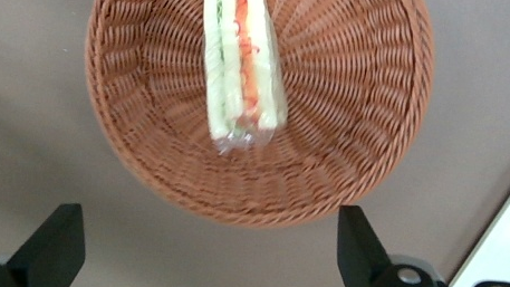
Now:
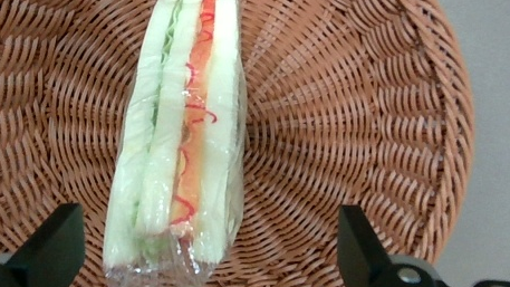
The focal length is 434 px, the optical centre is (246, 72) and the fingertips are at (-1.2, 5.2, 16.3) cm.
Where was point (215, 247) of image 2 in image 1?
[272, 119]
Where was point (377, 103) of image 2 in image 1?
[369, 24]
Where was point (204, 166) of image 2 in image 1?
[257, 77]
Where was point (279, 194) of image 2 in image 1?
[312, 99]
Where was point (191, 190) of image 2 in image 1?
[252, 91]
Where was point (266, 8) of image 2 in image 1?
out of view
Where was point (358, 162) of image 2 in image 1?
[363, 67]
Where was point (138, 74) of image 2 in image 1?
[206, 33]
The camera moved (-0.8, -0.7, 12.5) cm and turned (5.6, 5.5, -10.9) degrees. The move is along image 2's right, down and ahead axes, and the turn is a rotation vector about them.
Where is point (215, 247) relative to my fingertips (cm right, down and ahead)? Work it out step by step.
In image 1: (272, 119)
Lens distortion: small
Corrected for the turn = (272, 119) rotated by (-5.6, -5.5, 10.9) degrees = (217, 162)
Parallax in y = 162 - 247 = -85 px
Pixels from centre = 162 - 72 = 90 px
Depth = (focal length * move down - pixels from centre * move ahead) / parallax = (434 * (-0.7) - 90 * 12.5) / (-85) = (-303.8 - 1125) / (-85) = -1428.8 / (-85) = 16.8 cm
Right of the camera = (x - centre x) * depth / focal length = (215 - 246) * 16.8 / 434 = -1.2 cm
Down from the camera = (y - centre y) * depth / focal length = (247 - 72) * 16.8 / 434 = 6.8 cm
Offset = (right, down, depth) - fingertips = (-1.2, 6.8, 16.8) - (-1.2, 5.2, 16.3) = (0.0, 1.6, 0.5) cm
Is that point where the fingertips would close? maybe
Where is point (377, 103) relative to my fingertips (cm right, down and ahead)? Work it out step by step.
In image 1: (369, 24)
Lens distortion: small
Corrected for the turn = (369, 24) rotated by (-5.6, -5.5, 10.9) degrees = (328, 87)
Parallax in x = 328 - 377 = -49 px
Pixels from centre = 328 - 246 = 82 px
Depth = (focal length * move right - pixels from centre * move ahead) / parallax = (434 * (-0.8) - 82 * 12.5) / (-49) = (-347.2 - 1025) / (-49) = -1372.2 / (-49) = 28.0 cm
Right of the camera = (x - centre x) * depth / focal length = (377 - 246) * 28.0 / 434 = 8.5 cm
Down from the camera = (y - centre y) * depth / focal length = (103 - 72) * 28.0 / 434 = 2.0 cm
Offset = (right, down, depth) - fingertips = (8.5, 2.0, 28.0) - (-1.2, 5.2, 16.3) = (9.7, -3.2, 11.7) cm
Is that point where the fingertips would close? no
